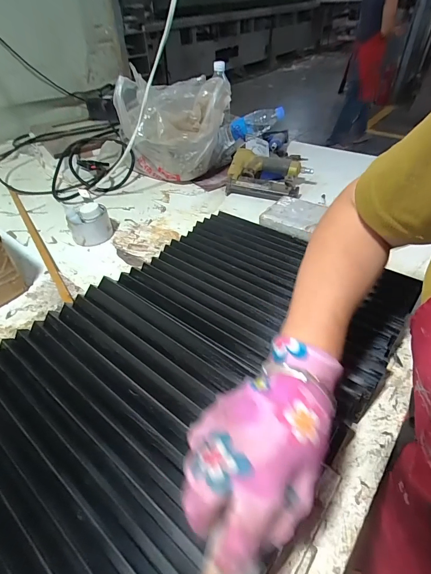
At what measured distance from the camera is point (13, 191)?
2.847 ft

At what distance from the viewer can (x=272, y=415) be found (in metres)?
0.22

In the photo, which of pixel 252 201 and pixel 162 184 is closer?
pixel 252 201

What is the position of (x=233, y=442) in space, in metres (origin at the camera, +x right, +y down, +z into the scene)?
(0.012, 0.105, 0.215)

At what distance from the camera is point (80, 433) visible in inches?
12.70

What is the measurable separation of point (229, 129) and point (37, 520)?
107.5cm

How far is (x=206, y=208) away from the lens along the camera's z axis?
785mm

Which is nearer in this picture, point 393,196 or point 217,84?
point 393,196

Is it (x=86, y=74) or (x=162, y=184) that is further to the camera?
(x=86, y=74)

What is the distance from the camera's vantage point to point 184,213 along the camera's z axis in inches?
30.34

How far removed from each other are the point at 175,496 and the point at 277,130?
1.03 meters

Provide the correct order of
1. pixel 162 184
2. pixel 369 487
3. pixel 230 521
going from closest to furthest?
pixel 230 521 → pixel 369 487 → pixel 162 184

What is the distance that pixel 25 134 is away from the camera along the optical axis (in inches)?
44.07

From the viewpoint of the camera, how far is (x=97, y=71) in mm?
1309

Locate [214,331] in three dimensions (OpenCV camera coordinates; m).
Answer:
(-0.001, 0.060, 0.428)

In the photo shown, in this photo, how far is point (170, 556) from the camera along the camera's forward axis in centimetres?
25.1

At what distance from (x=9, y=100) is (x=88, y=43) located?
1.373ft

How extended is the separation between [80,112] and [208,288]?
1.21 metres

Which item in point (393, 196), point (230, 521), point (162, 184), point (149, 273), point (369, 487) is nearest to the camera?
point (230, 521)

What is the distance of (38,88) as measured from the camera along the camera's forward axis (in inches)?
45.96

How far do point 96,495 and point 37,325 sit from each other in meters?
0.25

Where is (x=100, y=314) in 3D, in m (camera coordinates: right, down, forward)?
(-0.163, 0.039, 0.451)

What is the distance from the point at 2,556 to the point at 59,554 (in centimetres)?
4.3
